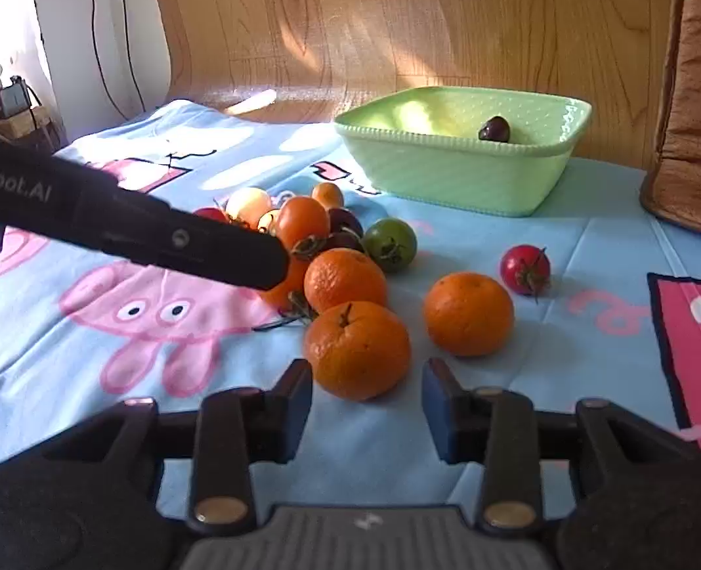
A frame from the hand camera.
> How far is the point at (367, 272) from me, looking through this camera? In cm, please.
Depth: 21.7 cm.
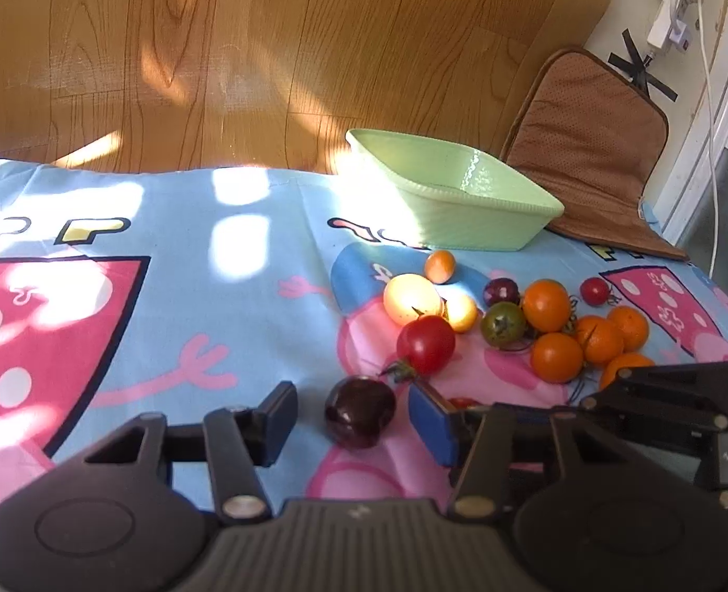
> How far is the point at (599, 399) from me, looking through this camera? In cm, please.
Depth: 14.0 cm.
